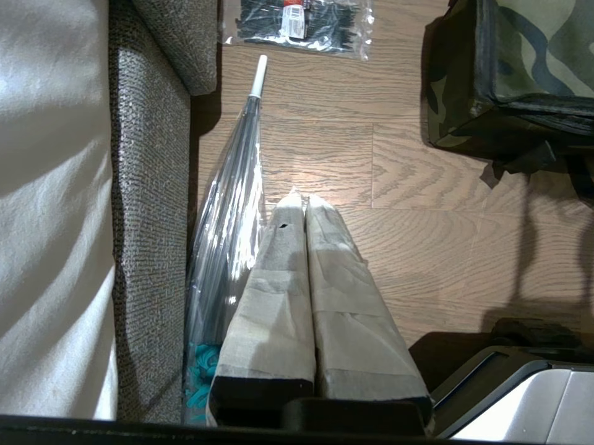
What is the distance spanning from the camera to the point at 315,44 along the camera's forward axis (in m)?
0.63

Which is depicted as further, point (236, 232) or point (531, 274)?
point (531, 274)

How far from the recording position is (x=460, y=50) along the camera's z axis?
52.8 centimetres

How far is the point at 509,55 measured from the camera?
45.9cm

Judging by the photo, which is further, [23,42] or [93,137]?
[93,137]

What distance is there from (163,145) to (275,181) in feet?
0.87

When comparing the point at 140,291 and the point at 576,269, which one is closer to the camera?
the point at 140,291

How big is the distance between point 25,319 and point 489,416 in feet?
1.24

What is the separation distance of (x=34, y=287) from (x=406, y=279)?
1.716 ft

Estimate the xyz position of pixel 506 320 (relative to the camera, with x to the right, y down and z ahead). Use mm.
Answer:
(308, 145, 618)

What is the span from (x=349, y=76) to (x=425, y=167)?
0.595 feet

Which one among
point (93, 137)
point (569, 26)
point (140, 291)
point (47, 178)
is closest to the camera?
point (47, 178)

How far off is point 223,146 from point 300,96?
0.14 metres

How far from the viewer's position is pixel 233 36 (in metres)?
0.62

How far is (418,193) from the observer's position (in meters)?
0.62

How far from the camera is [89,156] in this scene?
0.24 metres

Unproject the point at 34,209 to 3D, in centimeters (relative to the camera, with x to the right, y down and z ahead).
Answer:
(-12.7, -0.6, 18.5)

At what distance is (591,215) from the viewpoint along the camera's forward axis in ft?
2.09

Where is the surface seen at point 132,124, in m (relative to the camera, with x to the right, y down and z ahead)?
(-0.124, -0.074, 0.295)

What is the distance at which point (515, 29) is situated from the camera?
0.46 meters

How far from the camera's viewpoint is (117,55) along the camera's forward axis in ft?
0.94

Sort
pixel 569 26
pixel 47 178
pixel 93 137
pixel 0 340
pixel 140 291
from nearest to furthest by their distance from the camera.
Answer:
1. pixel 0 340
2. pixel 47 178
3. pixel 93 137
4. pixel 140 291
5. pixel 569 26

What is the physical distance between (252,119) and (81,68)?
0.38 metres
